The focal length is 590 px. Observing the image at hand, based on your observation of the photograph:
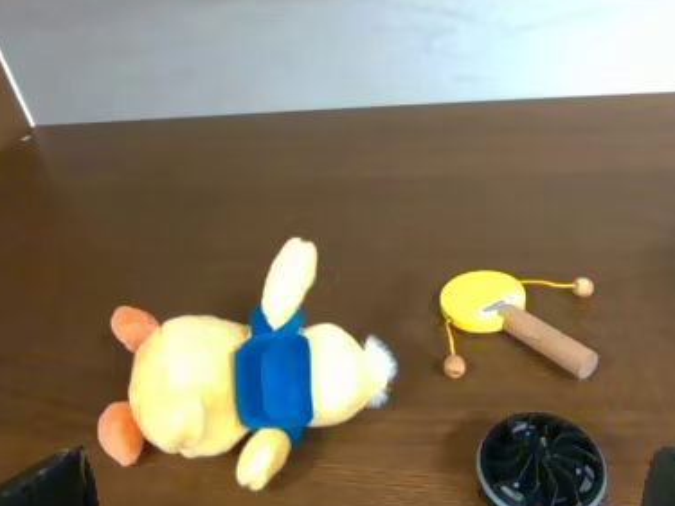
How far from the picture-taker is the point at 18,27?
26.49 inches

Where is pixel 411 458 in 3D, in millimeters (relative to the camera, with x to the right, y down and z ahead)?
(35, 97, 272)

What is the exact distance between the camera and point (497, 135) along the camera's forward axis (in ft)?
1.742

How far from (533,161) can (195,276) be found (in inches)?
11.33

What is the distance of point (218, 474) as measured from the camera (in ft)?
0.931

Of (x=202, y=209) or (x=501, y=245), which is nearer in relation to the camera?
(x=501, y=245)

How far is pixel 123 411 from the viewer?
11.88 inches

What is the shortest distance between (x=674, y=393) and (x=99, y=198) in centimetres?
48.6

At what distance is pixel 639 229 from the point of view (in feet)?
1.269

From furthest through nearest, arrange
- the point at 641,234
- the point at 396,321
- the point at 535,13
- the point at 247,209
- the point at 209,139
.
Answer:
the point at 209,139, the point at 535,13, the point at 247,209, the point at 641,234, the point at 396,321

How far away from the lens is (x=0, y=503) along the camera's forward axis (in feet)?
0.246

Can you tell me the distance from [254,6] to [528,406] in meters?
0.485

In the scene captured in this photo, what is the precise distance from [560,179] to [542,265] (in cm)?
11.6

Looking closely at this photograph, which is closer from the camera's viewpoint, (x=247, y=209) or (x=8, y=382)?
(x=8, y=382)

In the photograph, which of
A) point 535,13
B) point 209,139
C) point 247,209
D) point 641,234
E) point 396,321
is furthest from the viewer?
point 209,139

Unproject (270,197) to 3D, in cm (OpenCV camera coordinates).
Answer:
(-5.5, -4.7, 50.3)

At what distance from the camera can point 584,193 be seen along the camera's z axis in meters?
0.433

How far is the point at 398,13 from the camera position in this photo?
57.1 centimetres

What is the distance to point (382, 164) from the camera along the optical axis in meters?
0.522

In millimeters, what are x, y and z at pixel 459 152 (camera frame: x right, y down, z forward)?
(110, -90, 519)

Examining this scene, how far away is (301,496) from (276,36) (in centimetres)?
48.3

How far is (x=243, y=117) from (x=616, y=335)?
1.559 feet

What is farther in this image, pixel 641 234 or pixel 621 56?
pixel 621 56
